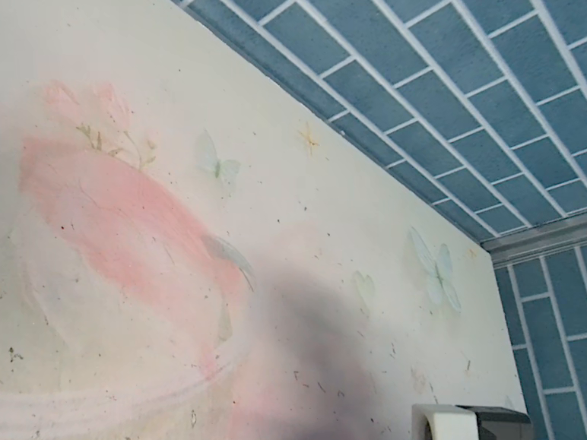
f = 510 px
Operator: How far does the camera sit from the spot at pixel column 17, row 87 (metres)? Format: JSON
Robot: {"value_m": 0.244}
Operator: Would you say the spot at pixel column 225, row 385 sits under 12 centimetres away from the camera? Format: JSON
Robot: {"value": false}
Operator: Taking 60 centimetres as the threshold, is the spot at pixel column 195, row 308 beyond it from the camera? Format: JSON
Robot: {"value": false}
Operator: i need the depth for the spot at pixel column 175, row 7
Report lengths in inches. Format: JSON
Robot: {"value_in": 15.2}
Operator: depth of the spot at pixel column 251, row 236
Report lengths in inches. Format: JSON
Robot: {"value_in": 14.8}
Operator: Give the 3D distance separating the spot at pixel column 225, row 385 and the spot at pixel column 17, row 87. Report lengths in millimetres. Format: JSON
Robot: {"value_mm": 200}
